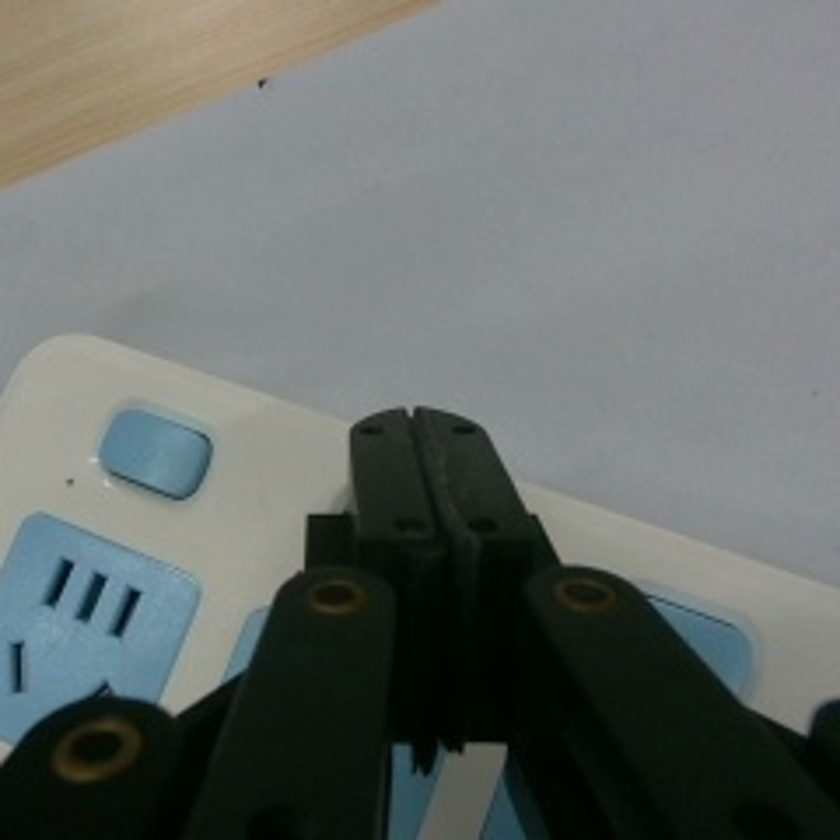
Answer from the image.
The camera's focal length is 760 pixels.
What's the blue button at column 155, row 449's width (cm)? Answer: 1.1 centimeters
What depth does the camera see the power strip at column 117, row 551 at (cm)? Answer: 12.1 centimeters
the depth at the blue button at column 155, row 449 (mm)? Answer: 123 millimeters
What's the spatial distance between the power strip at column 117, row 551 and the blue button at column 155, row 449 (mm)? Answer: 17 millimeters
